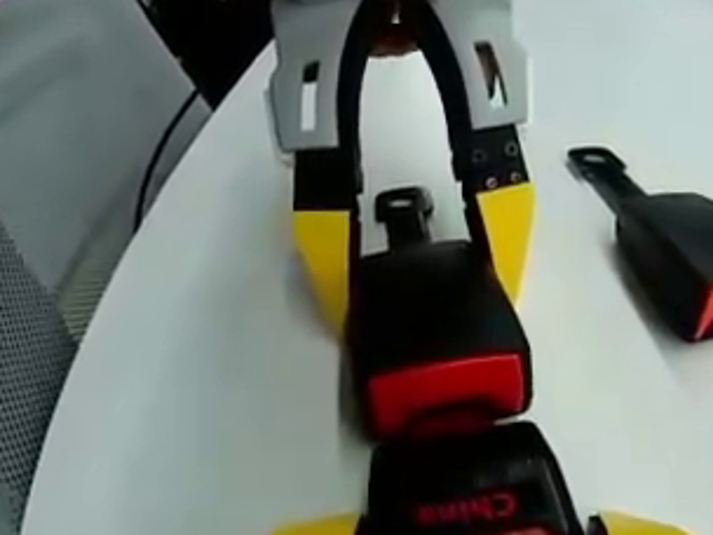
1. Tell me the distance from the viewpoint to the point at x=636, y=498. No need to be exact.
It's roughly 12 cm from the lens.
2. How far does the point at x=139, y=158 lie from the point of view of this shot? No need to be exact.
It's about 41 cm away.
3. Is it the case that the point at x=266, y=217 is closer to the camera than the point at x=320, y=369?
no
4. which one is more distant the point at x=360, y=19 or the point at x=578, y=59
The more distant is the point at x=578, y=59.
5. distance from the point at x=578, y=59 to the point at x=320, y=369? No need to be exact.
My estimate is 47 cm.
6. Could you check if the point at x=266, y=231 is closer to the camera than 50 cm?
yes
